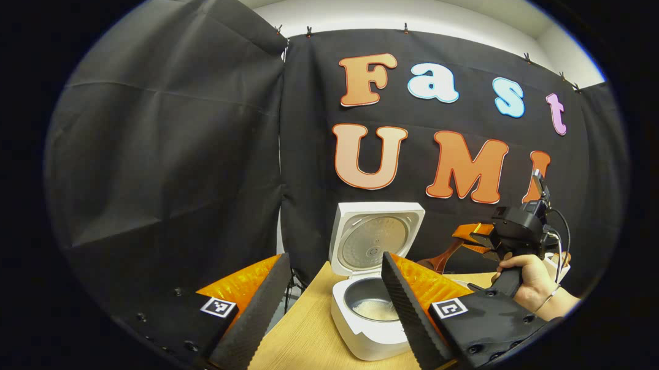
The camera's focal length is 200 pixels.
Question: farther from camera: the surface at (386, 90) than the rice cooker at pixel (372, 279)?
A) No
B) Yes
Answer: B)

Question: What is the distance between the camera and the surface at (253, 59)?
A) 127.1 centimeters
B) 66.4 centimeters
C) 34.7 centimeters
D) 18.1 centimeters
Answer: B)

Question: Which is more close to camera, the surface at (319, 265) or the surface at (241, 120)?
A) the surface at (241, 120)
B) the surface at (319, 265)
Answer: A)

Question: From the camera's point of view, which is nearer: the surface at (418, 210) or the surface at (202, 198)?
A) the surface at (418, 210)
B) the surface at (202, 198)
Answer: A)

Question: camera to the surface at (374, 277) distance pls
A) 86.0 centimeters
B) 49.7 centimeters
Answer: B)

